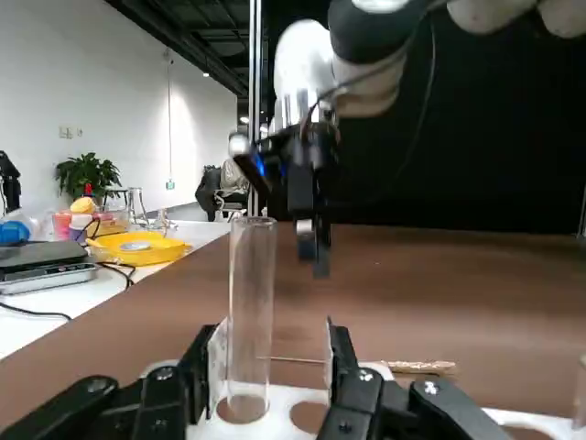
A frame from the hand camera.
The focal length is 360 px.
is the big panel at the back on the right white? no, it's black
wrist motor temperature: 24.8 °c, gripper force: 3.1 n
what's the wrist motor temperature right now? the wrist motor is at 24.8 °c.
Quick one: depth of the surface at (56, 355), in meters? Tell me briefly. Maybe 0.369m.
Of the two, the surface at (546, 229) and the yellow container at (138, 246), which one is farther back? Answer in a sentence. That's the surface at (546, 229).
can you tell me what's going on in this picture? a black gripper is around a clear tube standing in a white rack on a brown table, with another robot arm hanging above and a white table with lab items off to the left.
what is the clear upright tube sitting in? a hole in the white rack
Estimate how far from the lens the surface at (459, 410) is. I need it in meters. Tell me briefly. 0.089m.
